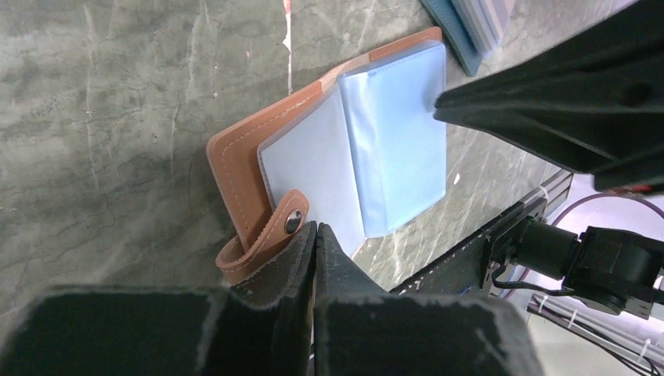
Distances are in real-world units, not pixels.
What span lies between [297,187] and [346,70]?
0.061m

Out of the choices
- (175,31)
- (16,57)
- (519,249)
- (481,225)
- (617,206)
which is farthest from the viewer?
(617,206)

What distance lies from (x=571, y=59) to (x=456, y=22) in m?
0.094

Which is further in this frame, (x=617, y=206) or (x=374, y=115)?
(x=617, y=206)

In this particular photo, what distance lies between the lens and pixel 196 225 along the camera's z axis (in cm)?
13.1

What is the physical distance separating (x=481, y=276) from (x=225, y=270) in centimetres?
36.0

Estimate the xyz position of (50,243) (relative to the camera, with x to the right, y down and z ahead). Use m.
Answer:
(-0.084, 0.016, 0.100)

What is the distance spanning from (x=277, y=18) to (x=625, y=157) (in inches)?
6.06

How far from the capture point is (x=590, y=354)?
0.824 meters

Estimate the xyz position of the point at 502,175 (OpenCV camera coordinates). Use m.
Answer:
(0.184, -0.015, 0.361)

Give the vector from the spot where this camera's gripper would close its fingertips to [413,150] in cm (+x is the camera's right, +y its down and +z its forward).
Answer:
(5.1, -3.9, 3.5)

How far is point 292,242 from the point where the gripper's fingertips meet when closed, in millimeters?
34

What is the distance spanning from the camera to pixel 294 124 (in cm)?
13.7

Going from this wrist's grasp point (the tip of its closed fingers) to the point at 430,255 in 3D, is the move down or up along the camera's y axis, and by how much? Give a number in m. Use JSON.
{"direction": "down", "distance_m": 0.039}

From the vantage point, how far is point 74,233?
0.340 feet

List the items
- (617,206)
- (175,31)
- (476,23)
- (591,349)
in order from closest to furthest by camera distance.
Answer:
(175,31) < (476,23) < (617,206) < (591,349)

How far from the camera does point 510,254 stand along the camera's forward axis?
427mm

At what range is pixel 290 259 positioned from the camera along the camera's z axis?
9.9 cm

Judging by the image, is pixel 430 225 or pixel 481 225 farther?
pixel 481 225

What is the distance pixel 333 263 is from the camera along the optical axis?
0.095 metres

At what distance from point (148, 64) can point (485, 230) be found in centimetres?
36.3

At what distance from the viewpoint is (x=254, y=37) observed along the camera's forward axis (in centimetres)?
12.5

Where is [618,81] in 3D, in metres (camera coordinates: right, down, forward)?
(0.098, -0.037, 0.114)

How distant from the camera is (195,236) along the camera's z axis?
0.434ft

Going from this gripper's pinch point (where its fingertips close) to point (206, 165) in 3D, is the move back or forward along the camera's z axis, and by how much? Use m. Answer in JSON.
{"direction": "back", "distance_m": 0.023}

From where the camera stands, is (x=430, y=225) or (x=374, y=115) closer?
(x=374, y=115)

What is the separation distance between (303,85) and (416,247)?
0.565ft
